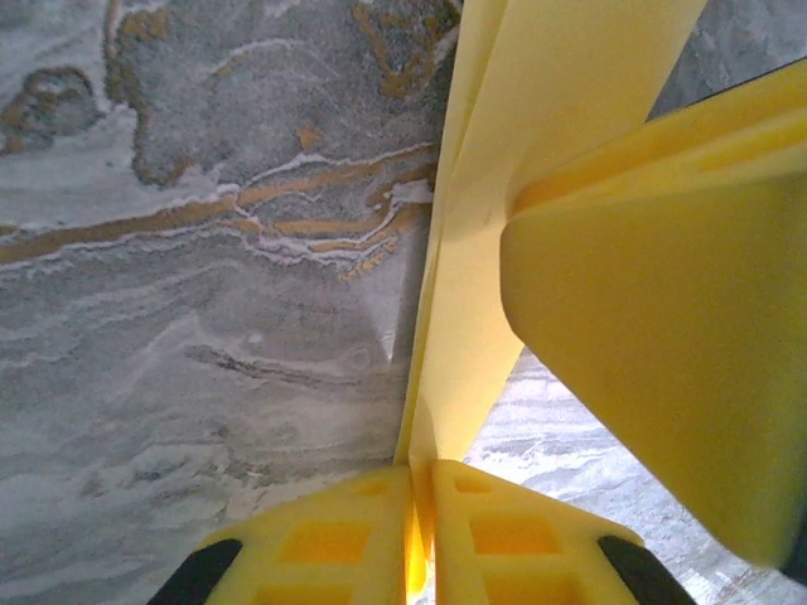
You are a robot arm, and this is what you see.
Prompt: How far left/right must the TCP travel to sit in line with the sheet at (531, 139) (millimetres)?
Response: Right: 18 millimetres

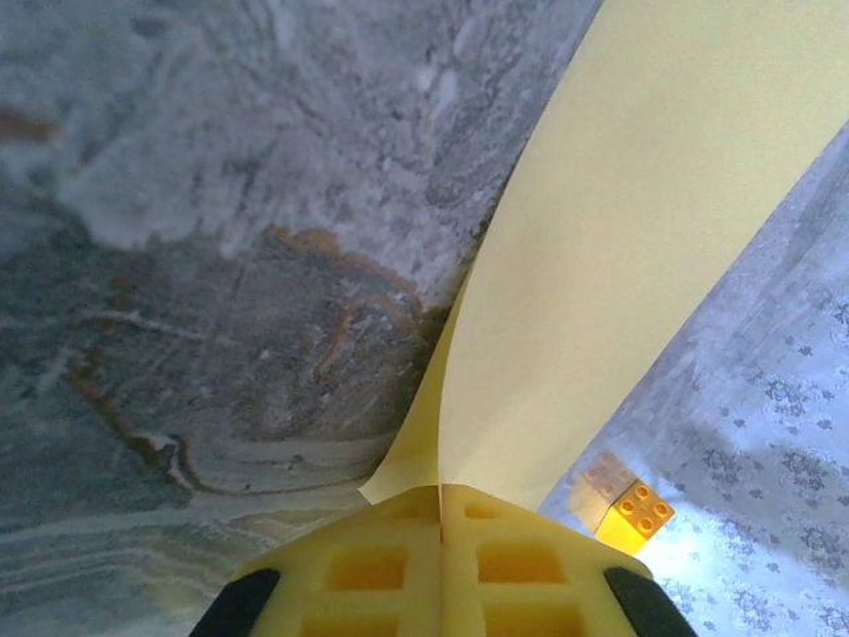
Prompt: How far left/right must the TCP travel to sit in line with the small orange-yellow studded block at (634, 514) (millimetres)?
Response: Right: 139 millimetres

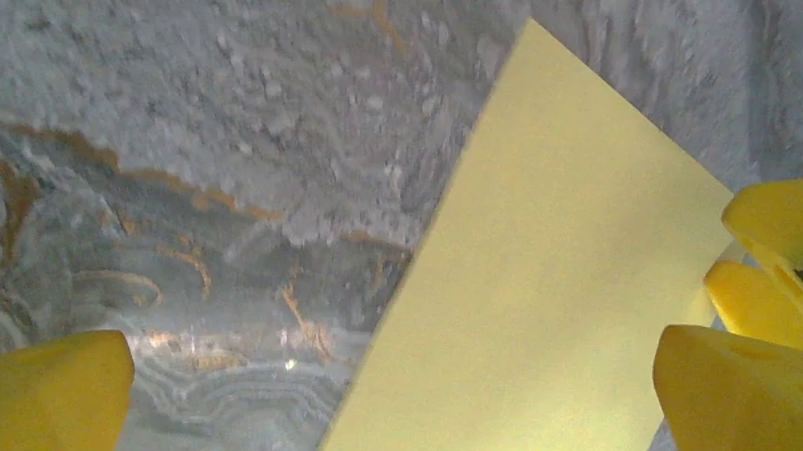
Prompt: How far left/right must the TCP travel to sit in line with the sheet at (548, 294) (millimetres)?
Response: Right: 54 millimetres

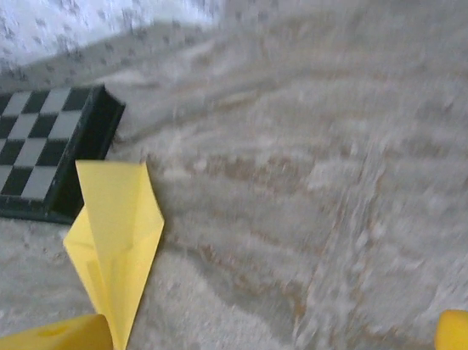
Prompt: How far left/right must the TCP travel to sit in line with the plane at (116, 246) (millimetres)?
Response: Left: 158 millimetres

